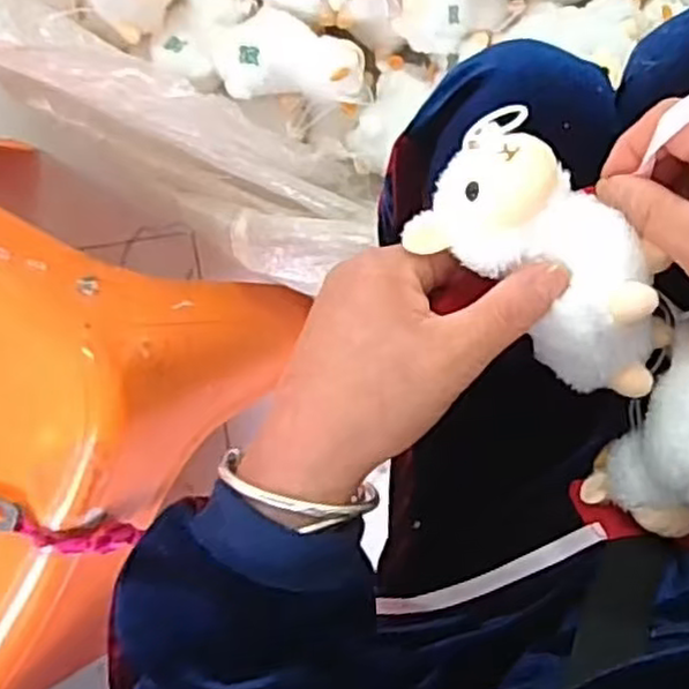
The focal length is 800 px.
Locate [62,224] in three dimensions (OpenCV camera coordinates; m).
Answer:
(-0.287, -0.134, 0.966)

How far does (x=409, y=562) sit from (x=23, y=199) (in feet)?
2.225

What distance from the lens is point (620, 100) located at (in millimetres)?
383

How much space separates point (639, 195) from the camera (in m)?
0.309

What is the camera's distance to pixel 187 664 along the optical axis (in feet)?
1.081

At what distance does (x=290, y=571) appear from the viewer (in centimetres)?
32.2

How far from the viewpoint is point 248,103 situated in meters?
0.749

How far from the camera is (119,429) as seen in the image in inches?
22.33

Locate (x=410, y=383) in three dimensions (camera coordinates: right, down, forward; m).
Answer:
(0.029, 0.015, 0.318)

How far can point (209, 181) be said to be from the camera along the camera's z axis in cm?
71.0

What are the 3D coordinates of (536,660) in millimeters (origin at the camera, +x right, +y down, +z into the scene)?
(94, 150, 376)

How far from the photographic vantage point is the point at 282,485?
32.3cm

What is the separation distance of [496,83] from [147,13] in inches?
17.01

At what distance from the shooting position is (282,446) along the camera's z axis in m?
0.327
